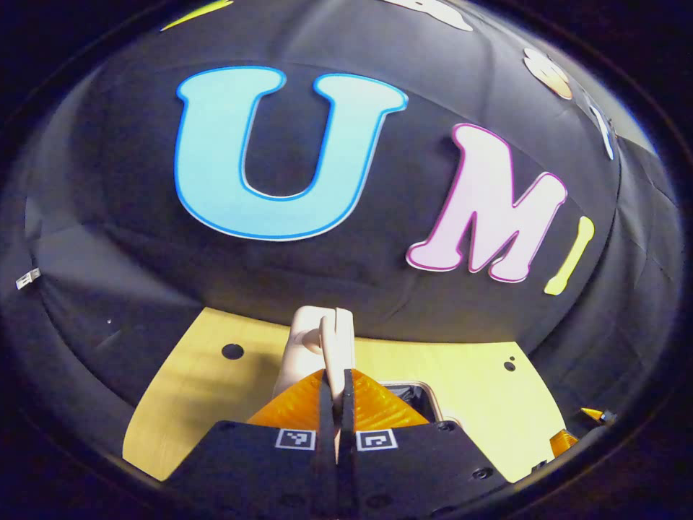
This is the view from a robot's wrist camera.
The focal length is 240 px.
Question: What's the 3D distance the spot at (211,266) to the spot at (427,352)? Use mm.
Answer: about 611 millimeters

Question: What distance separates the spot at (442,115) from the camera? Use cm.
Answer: about 26.5 centimeters

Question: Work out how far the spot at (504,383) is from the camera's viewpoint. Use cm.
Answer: about 49.1 centimeters

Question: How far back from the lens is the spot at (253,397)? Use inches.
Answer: about 14.4 inches

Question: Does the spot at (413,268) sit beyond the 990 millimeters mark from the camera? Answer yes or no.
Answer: no

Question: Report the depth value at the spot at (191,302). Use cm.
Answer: about 49.3 centimeters

